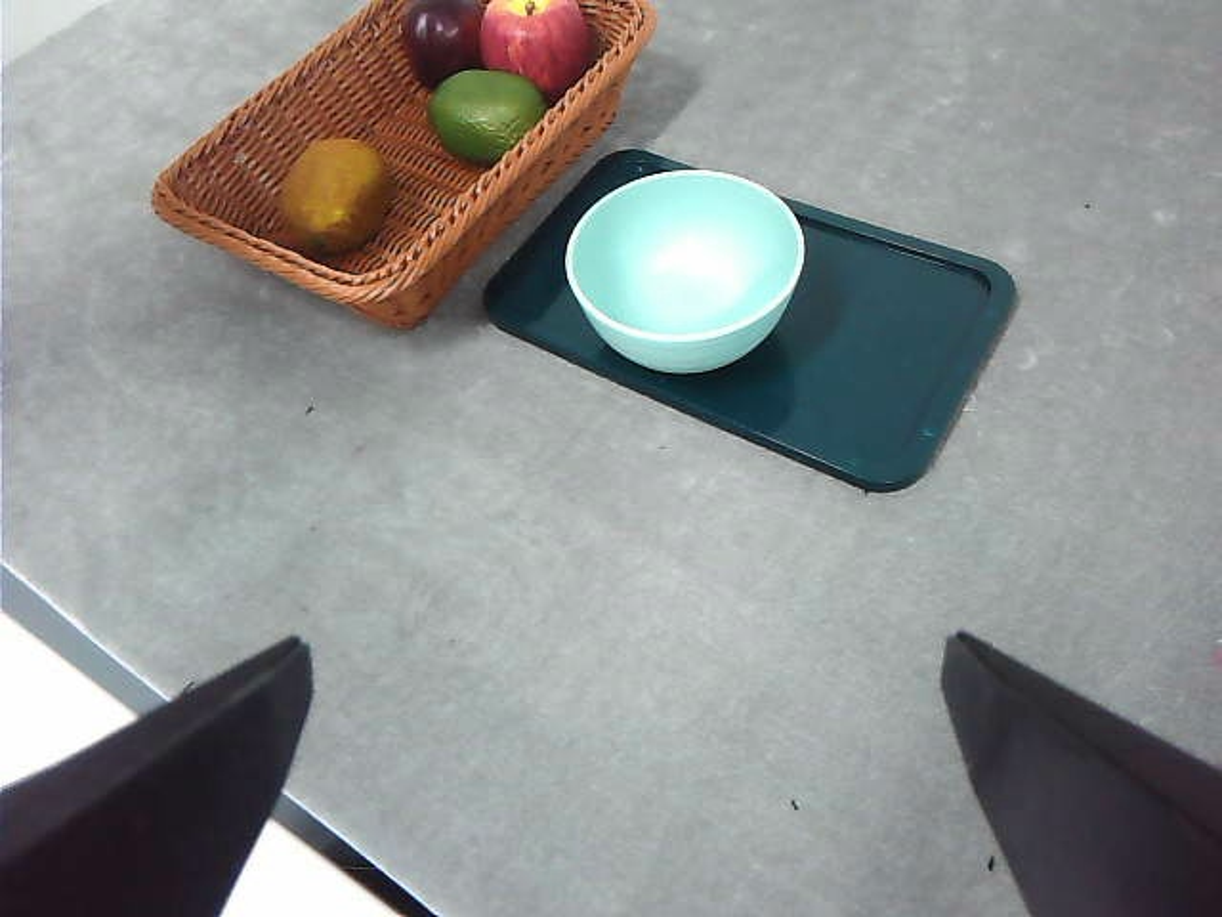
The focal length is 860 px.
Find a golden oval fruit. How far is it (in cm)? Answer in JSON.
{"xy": [340, 193], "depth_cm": 49.1}
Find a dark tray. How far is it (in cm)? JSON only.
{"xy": [900, 342], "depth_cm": 45.7}
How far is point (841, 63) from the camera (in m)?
0.597
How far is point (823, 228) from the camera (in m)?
0.510
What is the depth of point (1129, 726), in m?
0.093
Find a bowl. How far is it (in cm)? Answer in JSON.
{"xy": [686, 266], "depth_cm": 48.1}
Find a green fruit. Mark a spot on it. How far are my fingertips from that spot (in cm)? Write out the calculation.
Where the fingertips would meet: at (633, 663), depth ≈ 12.3 cm
Green fruit: at (485, 113), depth ≈ 51.6 cm
Forward = object depth − fingertip depth = 51.6 − 12.3 = 39.3 cm
Right of the fingertips ≈ -8.5 cm
Down from the fingertips ≈ -23.4 cm
Total distance = √(forward² + right² + down²) = √(39.3² + (-8.5)² + (-23.4)²) = 46.5 cm
